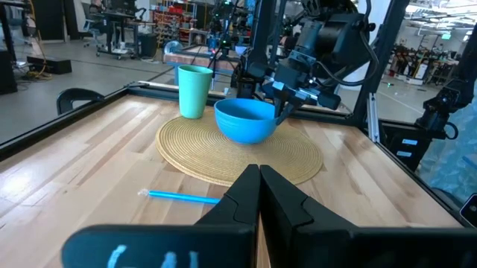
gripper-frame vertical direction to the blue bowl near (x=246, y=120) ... down
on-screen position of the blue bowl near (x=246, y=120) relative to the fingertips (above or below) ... above
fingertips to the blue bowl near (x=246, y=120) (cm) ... 38
